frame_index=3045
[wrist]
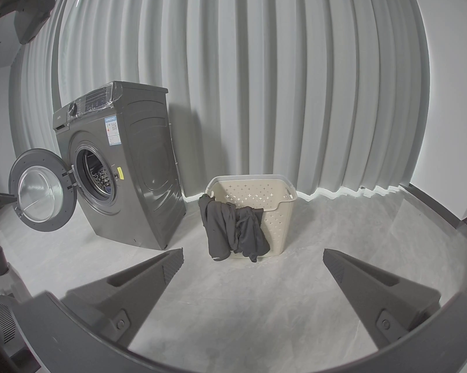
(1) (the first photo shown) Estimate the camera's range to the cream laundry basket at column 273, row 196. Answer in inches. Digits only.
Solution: 31.9
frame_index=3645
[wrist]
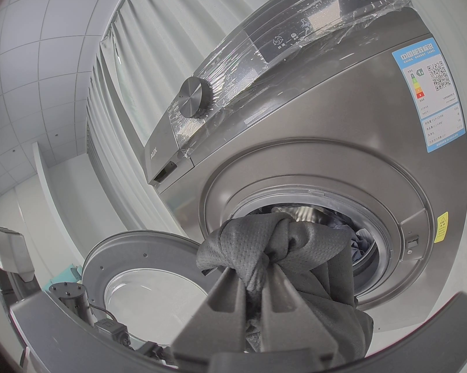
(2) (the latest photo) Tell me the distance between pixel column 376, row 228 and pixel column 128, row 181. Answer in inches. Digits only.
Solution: 87.8
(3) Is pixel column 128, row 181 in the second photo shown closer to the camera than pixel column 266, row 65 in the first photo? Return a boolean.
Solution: false
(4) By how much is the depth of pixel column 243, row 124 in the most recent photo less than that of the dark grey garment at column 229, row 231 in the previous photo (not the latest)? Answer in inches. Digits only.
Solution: 15.3
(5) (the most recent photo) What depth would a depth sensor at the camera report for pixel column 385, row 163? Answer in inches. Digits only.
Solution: 4.5
